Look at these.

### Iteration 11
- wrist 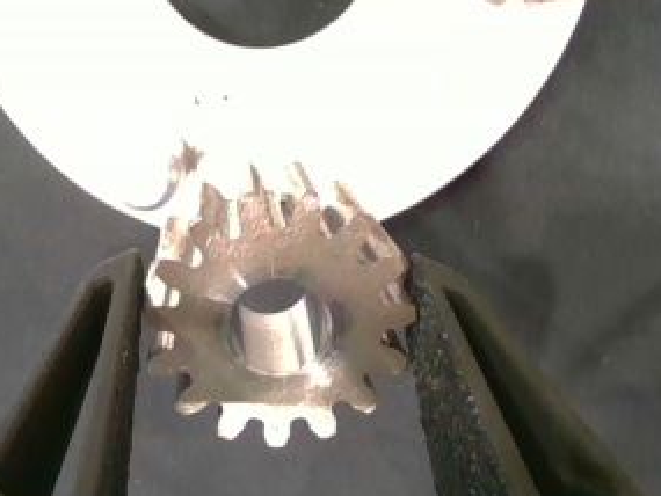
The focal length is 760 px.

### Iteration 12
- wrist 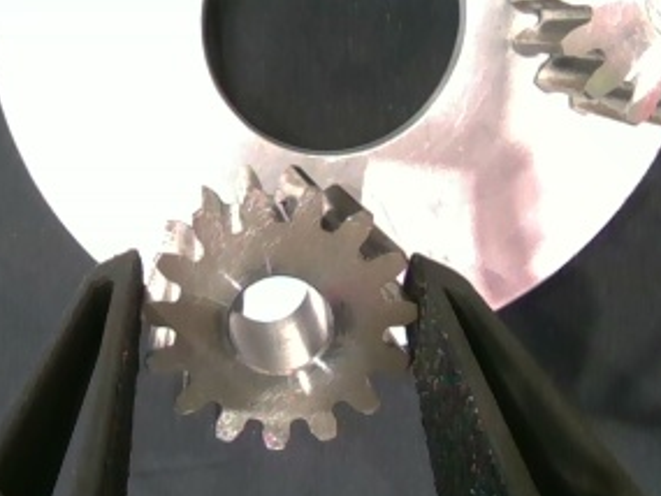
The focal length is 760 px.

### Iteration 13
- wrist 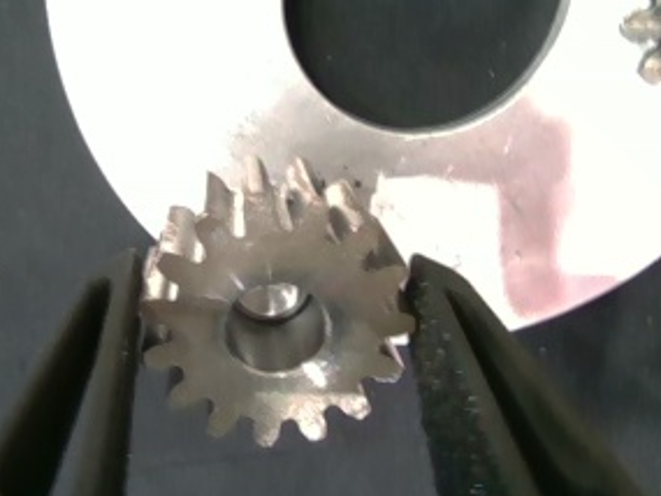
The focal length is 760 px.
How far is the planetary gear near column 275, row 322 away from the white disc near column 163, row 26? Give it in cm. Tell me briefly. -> roughly 6.1 cm
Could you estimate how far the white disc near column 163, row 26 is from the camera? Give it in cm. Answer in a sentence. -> The depth is 14.2 cm.
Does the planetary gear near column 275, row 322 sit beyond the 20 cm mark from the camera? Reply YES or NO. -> NO.
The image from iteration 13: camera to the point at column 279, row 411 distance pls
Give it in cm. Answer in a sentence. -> That's 12.0 cm.
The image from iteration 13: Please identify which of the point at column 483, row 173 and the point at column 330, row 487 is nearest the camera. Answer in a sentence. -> It's the point at column 483, row 173.
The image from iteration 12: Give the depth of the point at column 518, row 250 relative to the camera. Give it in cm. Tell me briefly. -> Roughly 16.7 cm.
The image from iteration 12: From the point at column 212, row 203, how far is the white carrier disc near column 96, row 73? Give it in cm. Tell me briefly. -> approx 5.6 cm
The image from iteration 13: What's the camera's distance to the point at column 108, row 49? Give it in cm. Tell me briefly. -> 14.1 cm.
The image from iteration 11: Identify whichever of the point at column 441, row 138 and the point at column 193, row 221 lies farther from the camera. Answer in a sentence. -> The point at column 441, row 138 is more distant.
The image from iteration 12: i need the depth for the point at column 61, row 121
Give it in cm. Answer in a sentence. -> I'd say 15.1 cm.
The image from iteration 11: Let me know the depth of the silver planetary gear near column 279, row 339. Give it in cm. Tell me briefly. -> 12.1 cm, roughly.
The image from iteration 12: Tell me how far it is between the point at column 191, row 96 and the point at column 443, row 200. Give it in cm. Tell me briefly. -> Best guess: 5.6 cm.
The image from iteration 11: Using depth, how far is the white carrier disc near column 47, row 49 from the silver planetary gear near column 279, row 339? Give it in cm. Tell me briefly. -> Just about 8.9 cm.
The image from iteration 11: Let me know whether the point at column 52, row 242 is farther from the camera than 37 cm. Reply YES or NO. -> NO.
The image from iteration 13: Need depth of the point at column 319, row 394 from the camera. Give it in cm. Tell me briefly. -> About 12.0 cm from the camera.
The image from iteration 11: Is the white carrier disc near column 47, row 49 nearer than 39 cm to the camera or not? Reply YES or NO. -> YES.
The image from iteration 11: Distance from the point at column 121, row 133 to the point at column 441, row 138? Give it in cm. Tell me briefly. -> 7.2 cm or so.
